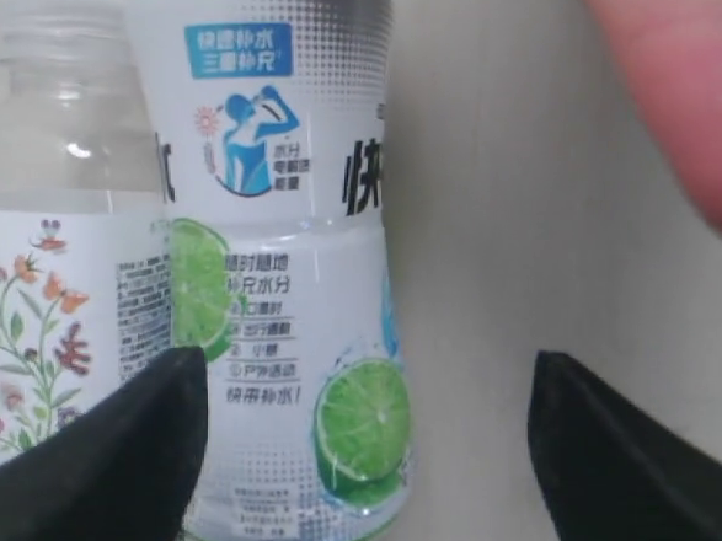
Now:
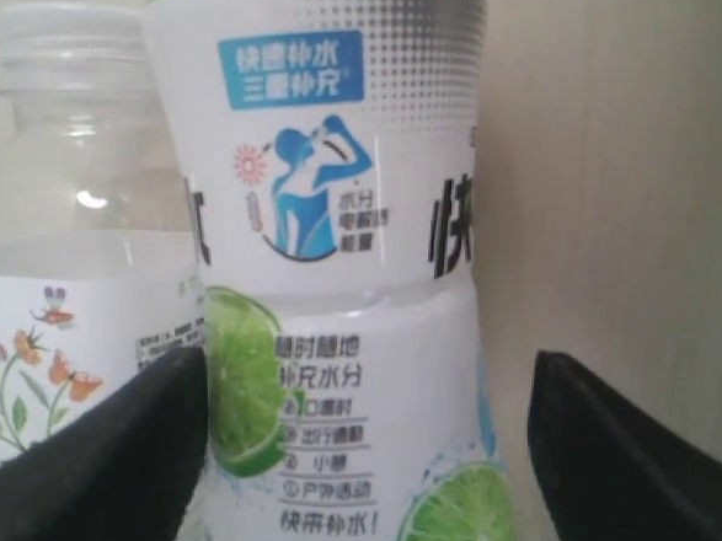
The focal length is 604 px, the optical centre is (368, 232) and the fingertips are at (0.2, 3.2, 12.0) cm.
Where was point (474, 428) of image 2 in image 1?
[378, 333]
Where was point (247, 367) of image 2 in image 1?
[203, 279]
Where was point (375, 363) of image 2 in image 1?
[300, 276]
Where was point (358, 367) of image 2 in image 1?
[287, 278]
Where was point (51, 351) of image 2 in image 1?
[45, 272]
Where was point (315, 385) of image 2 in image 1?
[254, 291]
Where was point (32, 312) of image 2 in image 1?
[30, 240]
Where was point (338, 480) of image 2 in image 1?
[271, 362]
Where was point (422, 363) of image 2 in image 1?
[337, 276]
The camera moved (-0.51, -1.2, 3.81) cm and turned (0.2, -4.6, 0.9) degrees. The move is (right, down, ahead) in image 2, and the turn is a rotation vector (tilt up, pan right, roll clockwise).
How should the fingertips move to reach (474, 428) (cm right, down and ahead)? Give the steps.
Same point in image 1: (378, 333)
Lens distortion: small
Without the rotation = (378, 333) rotated by (-0.2, 4.6, -0.9) degrees = (428, 335)
Parallax in y = 335 - 428 = -93 px
Pixels from centre = 335 - 232 = 103 px
Depth = (focal length · move down - pixels from centre · move ahead) / parallax = (604 · (-1.2) - 103 · 3.81) / (-93) = (-724.8 - 392.43) / (-93) = -1117.23 / (-93) = 12.0 cm
Right of the camera = (x - centre x) · depth / focal length = (474 - 368) · 12.0 / 604 = 2.1 cm
Down from the camera = (y - centre y) · depth / focal length = (428 - 232) · 12.0 / 604 = 3.9 cm
From the fingertips = (right, down, depth) - fingertips = (2.1, 3.9, 12.0) - (0.2, 3.2, 12.0) = (1.9, 0.7, 0.0) cm
Between the fingers? yes
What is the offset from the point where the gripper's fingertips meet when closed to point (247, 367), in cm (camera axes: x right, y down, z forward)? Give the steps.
Same point in image 1: (203, 279)
Lens distortion: small
Without the rotation = (203, 279) rotated by (-0.2, 4.6, -0.9) degrees = (255, 282)
Parallax in y = 282 - 367 = -85 px
Pixels from centre = 282 - 232 = 50 px
Depth = (focal length · move down - pixels from centre · move ahead) / parallax = (604 · (-1.2) - 50 · 3.81) / (-85) = (-724.8 - 190.5) / (-85) = -915.3 / (-85) = 10.8 cm
Right of the camera = (x - centre x) · depth / focal length = (247 - 368) · 10.8 / 604 = -2.2 cm
Down from the camera = (y - centre y) · depth / focal length = (367 - 232) · 10.8 / 604 = 2.4 cm
From the fingertips = (right, down, depth) - fingertips = (-2.2, 2.4, 10.8) - (0.2, 3.2, 12.0) = (-2.4, -0.8, -1.2) cm
Between the fingers? maybe
